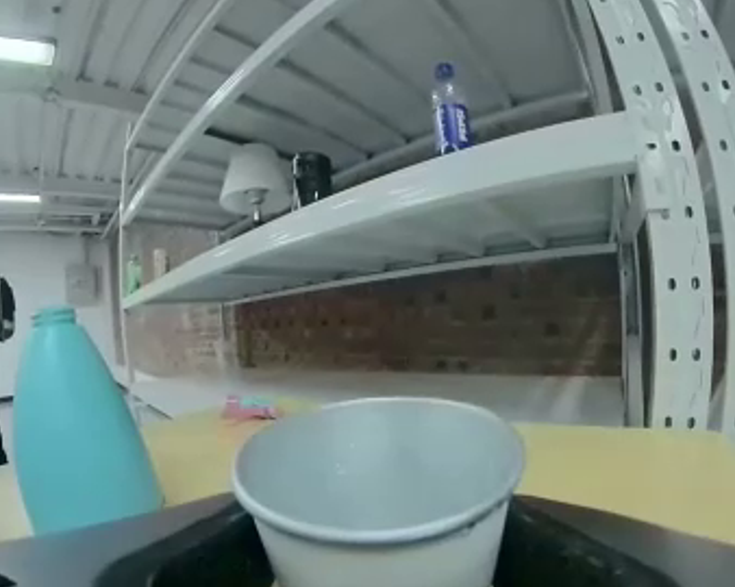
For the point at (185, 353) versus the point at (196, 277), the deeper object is the point at (185, 353).
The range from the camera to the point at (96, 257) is 4.69 m.
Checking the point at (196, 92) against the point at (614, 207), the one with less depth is the point at (614, 207).
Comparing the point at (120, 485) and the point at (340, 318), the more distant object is the point at (340, 318).
